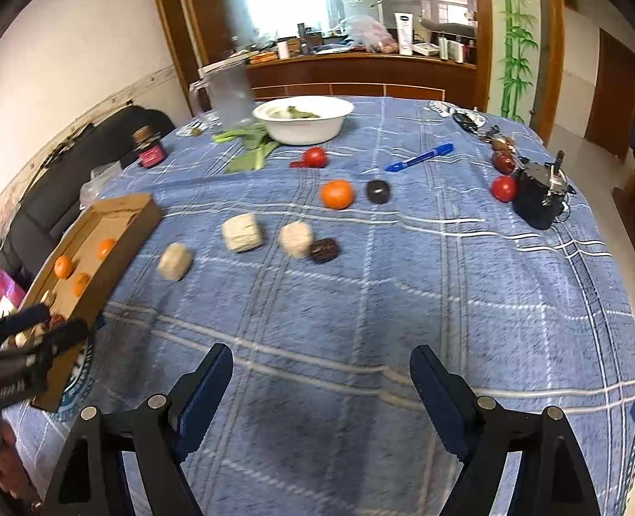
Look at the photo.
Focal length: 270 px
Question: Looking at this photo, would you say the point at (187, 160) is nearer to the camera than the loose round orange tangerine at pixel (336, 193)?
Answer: No

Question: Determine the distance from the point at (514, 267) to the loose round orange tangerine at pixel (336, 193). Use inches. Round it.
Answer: Around 7 inches

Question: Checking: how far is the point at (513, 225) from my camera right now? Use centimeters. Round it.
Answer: Around 22 centimeters

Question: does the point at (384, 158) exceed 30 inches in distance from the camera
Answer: No

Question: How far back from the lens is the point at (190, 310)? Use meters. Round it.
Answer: Around 0.21 meters

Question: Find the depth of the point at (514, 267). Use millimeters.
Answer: Around 188 millimeters

